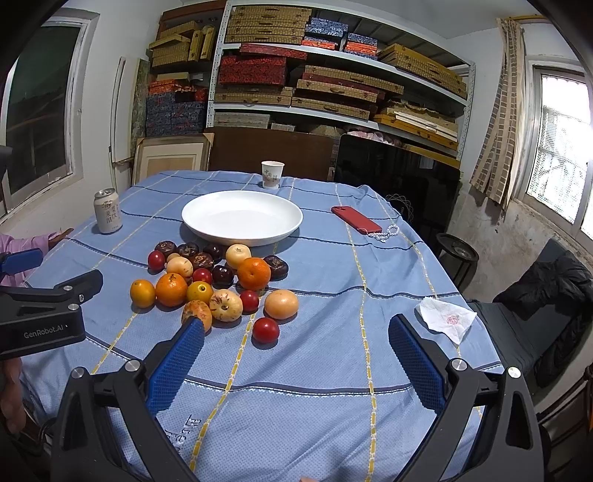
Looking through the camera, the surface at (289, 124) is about 1.42 metres away.
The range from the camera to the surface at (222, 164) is 1.43 metres.
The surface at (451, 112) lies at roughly 1.35 metres from the camera.
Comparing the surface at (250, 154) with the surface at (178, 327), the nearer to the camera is the surface at (178, 327).
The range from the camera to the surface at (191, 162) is 1.36 metres.
